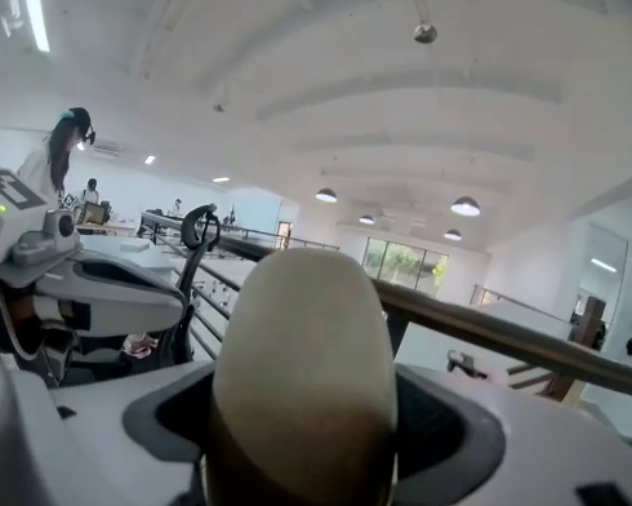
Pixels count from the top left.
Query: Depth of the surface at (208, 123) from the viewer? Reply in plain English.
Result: The camera is separated from the surface at (208, 123) by 4.00 m.
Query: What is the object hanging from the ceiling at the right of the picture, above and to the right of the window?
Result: A dome-shaped pendant lamp
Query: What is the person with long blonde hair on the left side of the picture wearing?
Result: The person on the left has long dark hair, not blonde, and is wearing a white top.
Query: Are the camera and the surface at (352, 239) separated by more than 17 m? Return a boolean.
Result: false
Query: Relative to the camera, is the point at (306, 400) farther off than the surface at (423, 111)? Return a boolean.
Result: false
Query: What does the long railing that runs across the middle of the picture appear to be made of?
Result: The railing appears to be made of metal.
